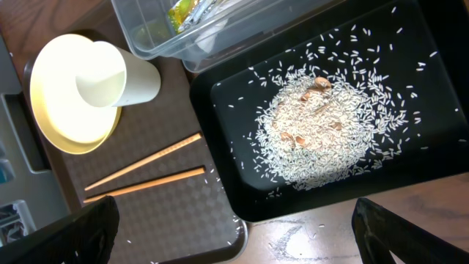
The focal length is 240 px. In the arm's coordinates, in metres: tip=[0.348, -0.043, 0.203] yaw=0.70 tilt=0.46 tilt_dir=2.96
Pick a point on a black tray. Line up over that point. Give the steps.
Black tray: pixel (434, 23)
Where the gripper would land: (284, 146)
Error right in the image ≈ 0.144 m
Error up in the image ≈ 0.131 m
Image right, in the arm's axes = (cos(yaw), sin(yaw)) = (cos(0.70), sin(0.70)) = (0.765, 0.644)
Image up, in the arm's axes = (-sin(yaw), cos(yaw)) = (-0.644, 0.765)
Move = error right × image right + error up × image up = 0.144 × (0.765, 0.644) + 0.131 × (-0.644, 0.765) = (0.026, 0.193) m
Target = tip + move = (0.348, -0.043) + (0.026, 0.193) = (0.374, 0.150) m
Distance to move = √(0.026² + 0.193²) = 0.195 m
Lined up before moving (within 0.02 m)? 0.195 ≥ 0.02, so no
